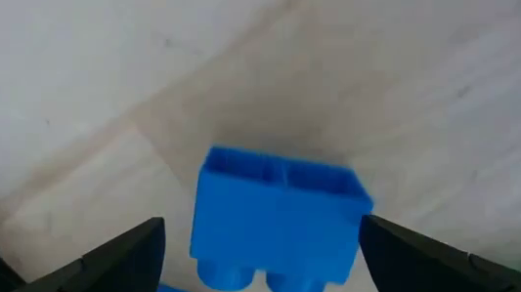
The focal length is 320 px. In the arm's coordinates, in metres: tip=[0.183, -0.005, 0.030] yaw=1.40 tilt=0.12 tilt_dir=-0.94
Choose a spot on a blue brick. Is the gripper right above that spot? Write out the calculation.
Blue brick: at (278, 222)
Going straight down, the gripper lands at: (260, 220)
Error right in the image ≈ 0.007 m
Error up in the image ≈ -0.001 m
Image right, in the arm's axes = (cos(yaw), sin(yaw)) = (cos(1.40), sin(1.40)) = (0.170, 0.985)
Image up, in the arm's axes = (-sin(yaw), cos(yaw)) = (-0.985, 0.170)
Move = error right · image right + error up · image up = 0.007 · (0.170, 0.985) + (-0.001) · (-0.985, 0.170) = (0.002, 0.007) m
New position = tip + move = (0.183, -0.005) + (0.002, 0.007) = (0.185, 0.002) m
Length of the move = √(0.002² + 0.007²) = 0.007 m
Lined up (within 0.02 m)? 0.007 < 0.02, so yes
